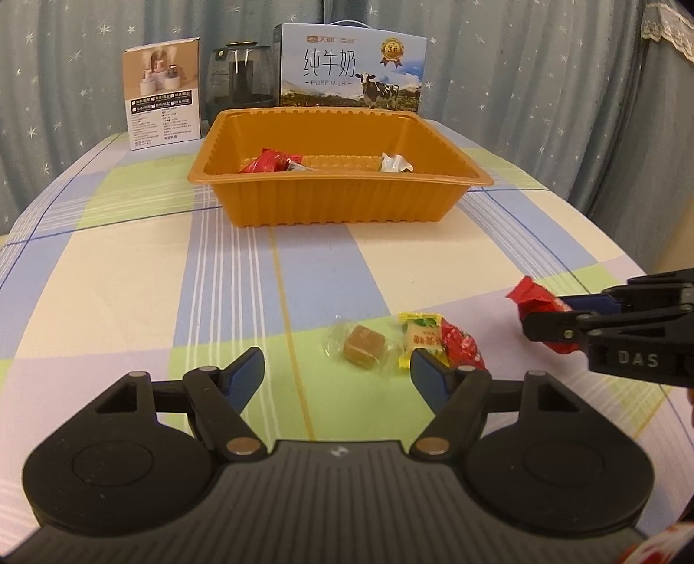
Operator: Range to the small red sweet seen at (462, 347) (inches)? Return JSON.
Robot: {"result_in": 7.1}
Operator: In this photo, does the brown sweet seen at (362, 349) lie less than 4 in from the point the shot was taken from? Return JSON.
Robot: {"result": false}
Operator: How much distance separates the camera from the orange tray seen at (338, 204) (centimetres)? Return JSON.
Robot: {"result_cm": 28.2}
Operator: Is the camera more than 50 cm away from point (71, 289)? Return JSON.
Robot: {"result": false}
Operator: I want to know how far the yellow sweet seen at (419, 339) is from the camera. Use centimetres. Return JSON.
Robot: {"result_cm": 19.3}
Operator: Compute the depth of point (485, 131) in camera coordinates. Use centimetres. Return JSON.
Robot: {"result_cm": 85.6}
